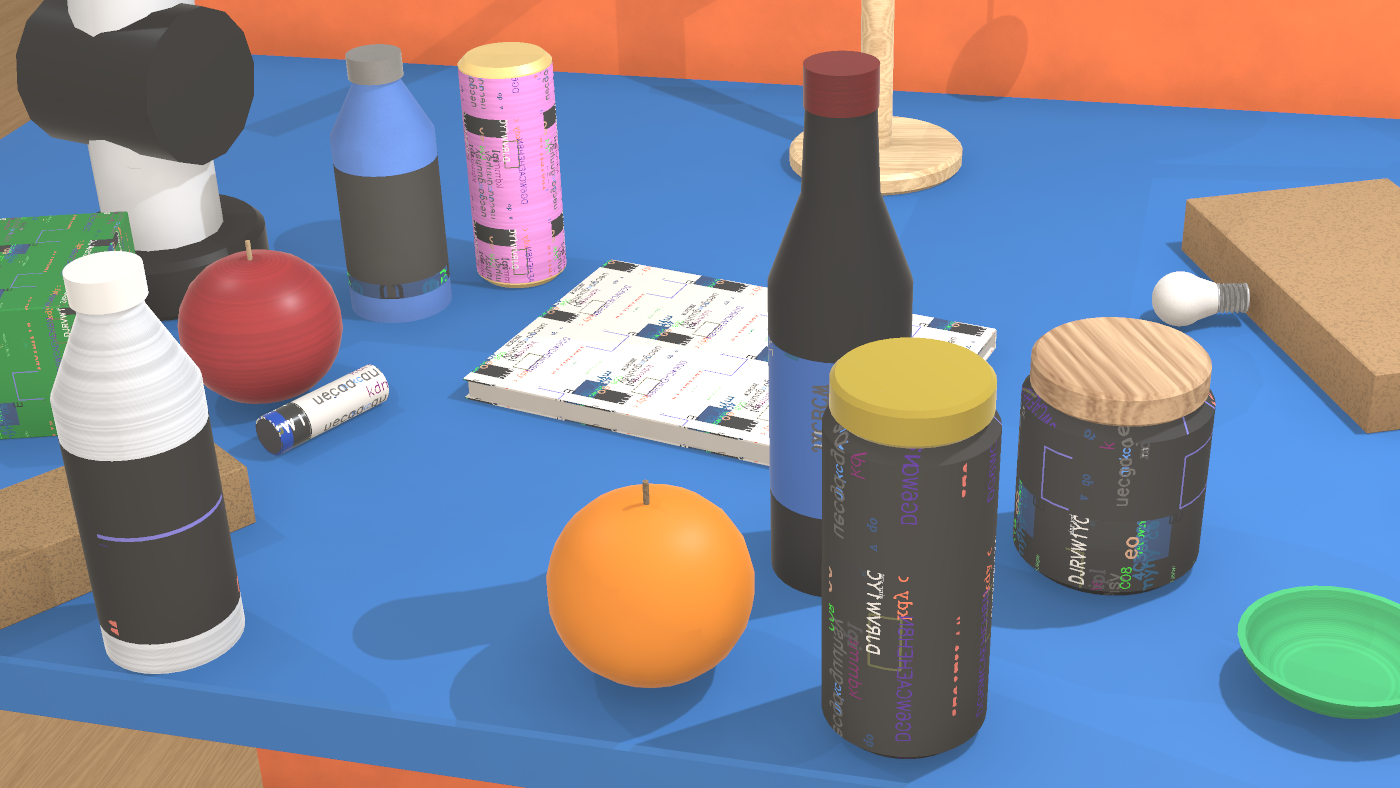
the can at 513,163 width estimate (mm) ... 52
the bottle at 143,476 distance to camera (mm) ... 740
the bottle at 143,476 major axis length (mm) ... 178
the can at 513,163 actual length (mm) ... 140
